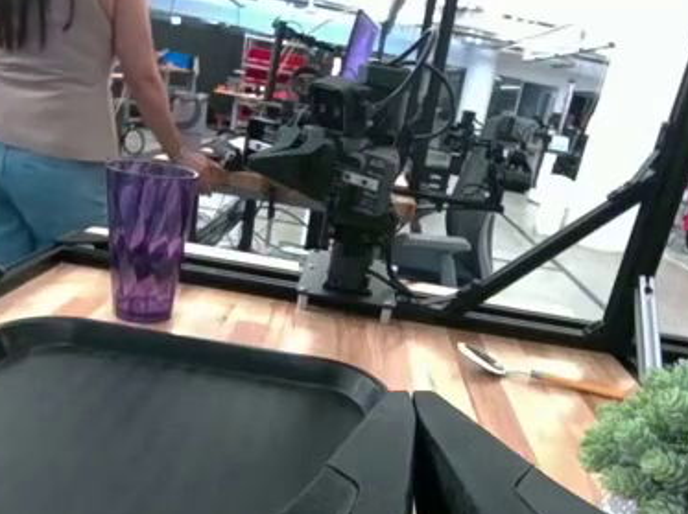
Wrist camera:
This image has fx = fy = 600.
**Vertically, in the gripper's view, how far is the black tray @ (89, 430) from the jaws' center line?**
17 cm down

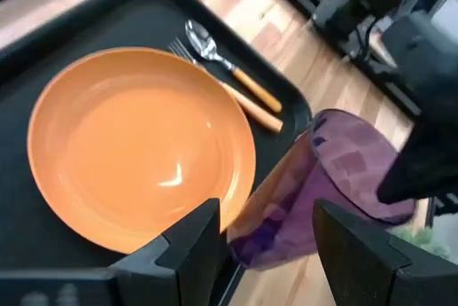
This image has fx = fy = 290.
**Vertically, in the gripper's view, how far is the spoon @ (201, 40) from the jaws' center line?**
8 cm up

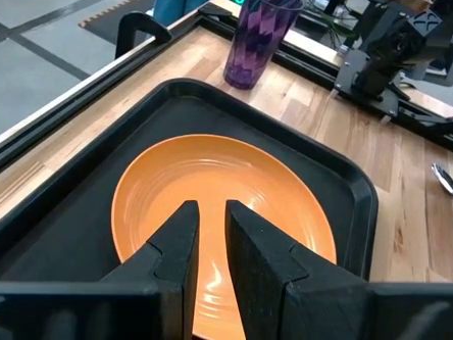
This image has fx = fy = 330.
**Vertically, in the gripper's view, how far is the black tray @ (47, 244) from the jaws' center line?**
14 cm down

